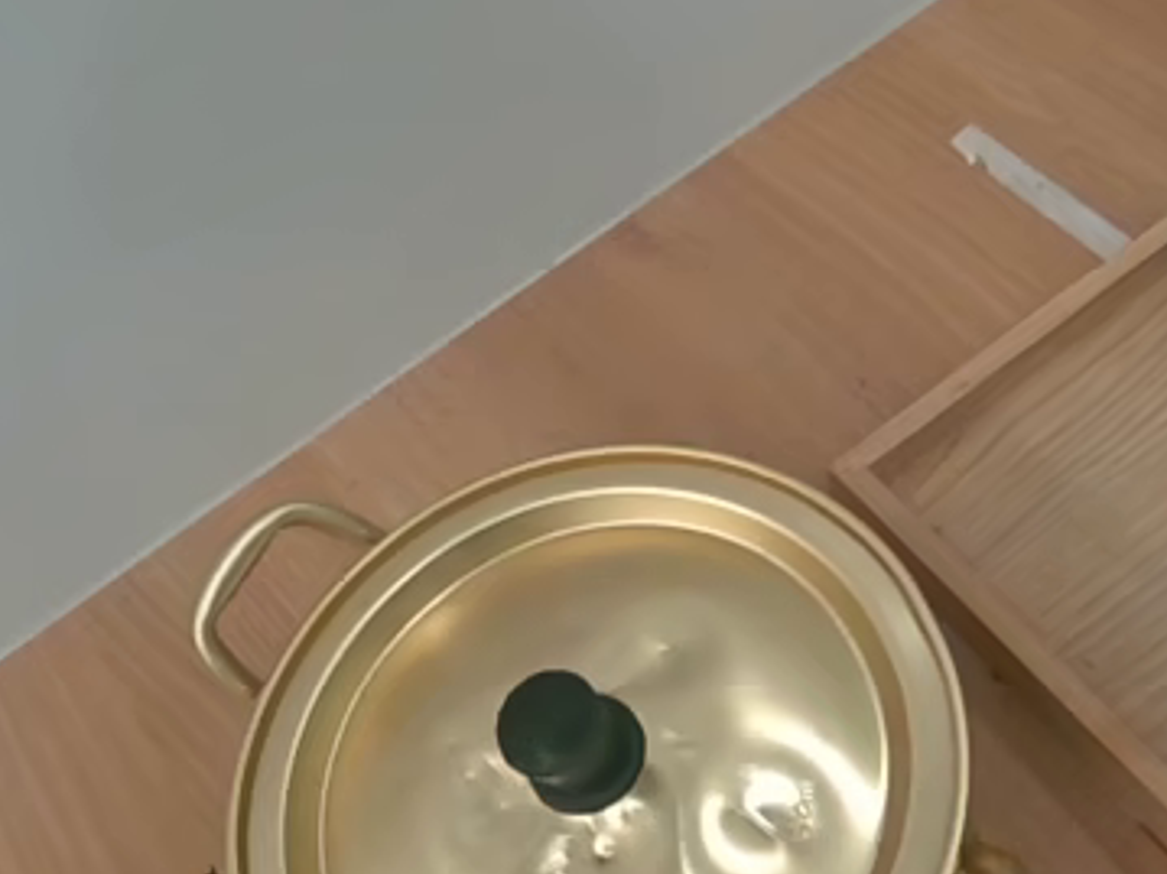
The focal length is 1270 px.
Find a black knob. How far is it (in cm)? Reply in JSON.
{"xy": [573, 735], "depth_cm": 25.9}
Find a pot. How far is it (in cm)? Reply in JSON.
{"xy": [603, 797], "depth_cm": 27.5}
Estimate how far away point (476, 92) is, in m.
0.381
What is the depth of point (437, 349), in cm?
44.1
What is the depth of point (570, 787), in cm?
27.0
